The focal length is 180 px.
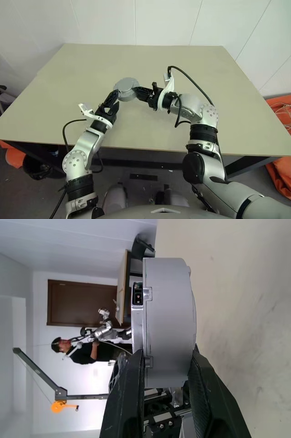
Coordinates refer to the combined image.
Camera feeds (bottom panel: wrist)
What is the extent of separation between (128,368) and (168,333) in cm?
2.6

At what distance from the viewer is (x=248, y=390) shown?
20.6cm

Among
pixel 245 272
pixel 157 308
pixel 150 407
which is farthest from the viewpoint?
pixel 245 272

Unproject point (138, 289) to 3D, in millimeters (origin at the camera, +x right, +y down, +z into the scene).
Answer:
(-2, -21, 99)

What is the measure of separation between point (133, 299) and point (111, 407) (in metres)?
0.057

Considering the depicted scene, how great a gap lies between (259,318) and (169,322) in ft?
0.519

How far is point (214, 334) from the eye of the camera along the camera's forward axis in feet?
0.897

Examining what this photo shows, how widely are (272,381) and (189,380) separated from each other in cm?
14.3

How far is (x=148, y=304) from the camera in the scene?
0.087 m

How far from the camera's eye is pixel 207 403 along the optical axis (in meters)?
0.066

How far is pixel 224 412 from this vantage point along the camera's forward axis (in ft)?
0.206

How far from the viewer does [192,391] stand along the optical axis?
82 mm

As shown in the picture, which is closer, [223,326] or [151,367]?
[151,367]

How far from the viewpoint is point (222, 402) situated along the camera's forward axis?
6.6 centimetres

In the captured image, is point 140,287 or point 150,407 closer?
point 140,287

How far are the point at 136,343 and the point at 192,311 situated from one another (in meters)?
0.033

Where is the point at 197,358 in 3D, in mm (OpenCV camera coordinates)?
(27, 15, 86)

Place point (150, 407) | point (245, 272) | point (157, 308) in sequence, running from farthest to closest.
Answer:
point (245, 272) → point (150, 407) → point (157, 308)

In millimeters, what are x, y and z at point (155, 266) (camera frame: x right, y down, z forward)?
(7, -33, 98)

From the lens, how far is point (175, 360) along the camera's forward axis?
90 mm

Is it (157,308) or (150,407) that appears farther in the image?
(150,407)

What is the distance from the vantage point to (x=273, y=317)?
178 mm

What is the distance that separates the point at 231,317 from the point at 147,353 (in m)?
0.194
